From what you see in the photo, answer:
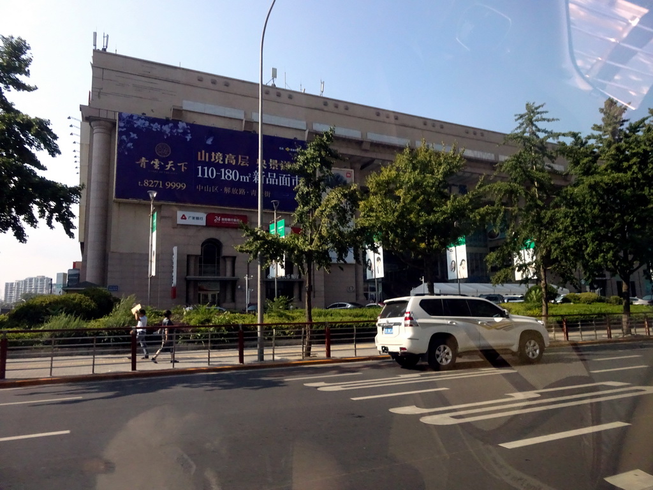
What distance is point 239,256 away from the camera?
48562 mm

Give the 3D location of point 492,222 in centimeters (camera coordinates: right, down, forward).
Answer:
(727, -99, 2244)

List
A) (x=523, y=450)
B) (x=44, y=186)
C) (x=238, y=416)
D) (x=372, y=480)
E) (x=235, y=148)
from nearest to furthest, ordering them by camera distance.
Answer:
1. (x=372, y=480)
2. (x=523, y=450)
3. (x=238, y=416)
4. (x=44, y=186)
5. (x=235, y=148)

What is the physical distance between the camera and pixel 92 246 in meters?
43.7

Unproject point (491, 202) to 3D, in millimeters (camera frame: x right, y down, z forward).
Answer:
(8154, -2098, 25344)

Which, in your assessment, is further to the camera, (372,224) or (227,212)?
(227,212)

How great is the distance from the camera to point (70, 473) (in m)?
5.29

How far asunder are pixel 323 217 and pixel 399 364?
5263 millimetres

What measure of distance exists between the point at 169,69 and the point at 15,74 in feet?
112

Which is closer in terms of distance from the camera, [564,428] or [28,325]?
[564,428]

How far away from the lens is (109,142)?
45906 mm

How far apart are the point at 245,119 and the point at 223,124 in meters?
2.19

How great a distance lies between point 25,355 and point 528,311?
2392 cm

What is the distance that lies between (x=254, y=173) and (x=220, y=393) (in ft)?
132

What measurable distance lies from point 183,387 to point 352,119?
162 feet

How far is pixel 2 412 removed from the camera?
8.60 meters

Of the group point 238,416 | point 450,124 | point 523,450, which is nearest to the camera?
point 523,450

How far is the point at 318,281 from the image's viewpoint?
2005 inches

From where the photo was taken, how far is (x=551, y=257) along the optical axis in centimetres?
2288

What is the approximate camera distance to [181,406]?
348 inches

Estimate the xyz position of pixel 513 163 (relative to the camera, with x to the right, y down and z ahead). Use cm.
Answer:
(824, -361, 2255)

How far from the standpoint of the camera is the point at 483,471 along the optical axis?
5.26 metres

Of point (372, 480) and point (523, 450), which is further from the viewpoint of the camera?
point (523, 450)
